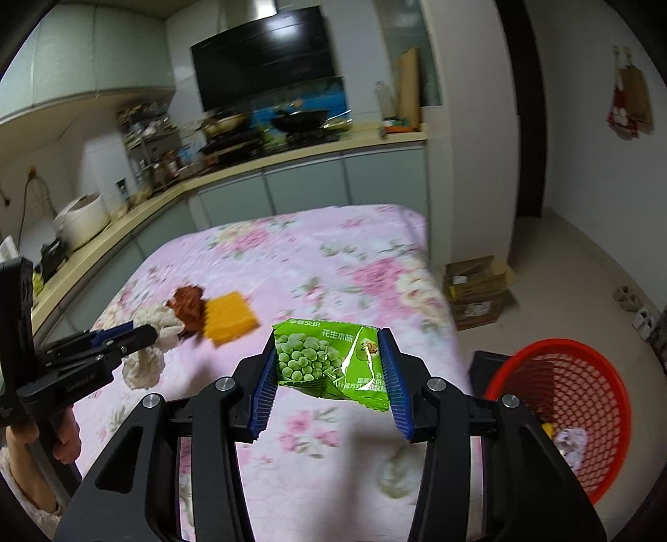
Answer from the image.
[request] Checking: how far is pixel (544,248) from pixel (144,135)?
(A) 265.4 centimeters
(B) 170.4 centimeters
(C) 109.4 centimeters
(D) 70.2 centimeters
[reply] A
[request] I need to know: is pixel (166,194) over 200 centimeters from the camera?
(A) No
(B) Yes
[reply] A
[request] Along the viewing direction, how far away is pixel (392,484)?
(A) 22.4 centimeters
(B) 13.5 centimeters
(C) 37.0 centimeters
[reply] B
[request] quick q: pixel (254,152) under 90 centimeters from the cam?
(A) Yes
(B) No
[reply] B
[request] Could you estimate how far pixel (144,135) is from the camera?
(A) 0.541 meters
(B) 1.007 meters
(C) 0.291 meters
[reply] B
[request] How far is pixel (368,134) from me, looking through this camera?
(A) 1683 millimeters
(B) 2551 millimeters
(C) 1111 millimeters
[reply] C
